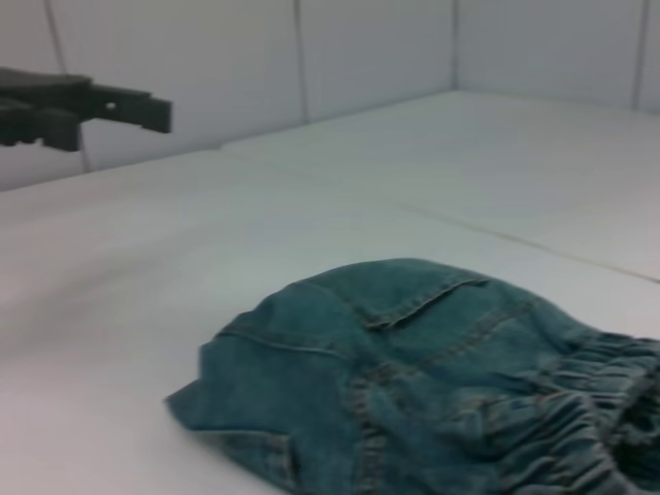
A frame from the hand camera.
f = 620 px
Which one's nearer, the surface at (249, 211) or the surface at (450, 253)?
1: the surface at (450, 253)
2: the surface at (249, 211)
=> 1
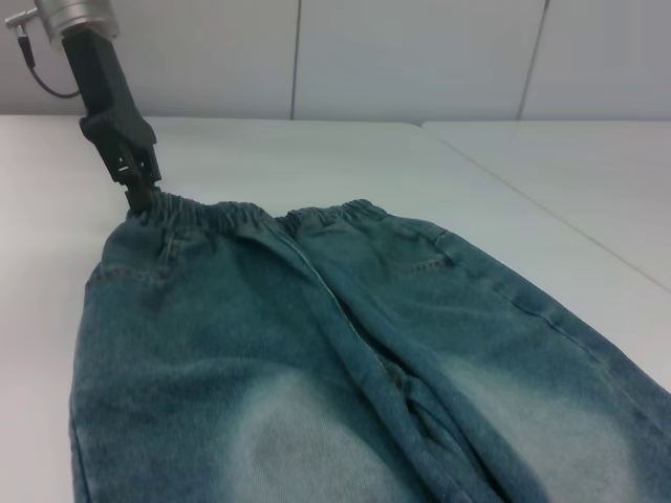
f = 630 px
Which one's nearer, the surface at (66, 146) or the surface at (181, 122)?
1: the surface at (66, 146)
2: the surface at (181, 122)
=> 1
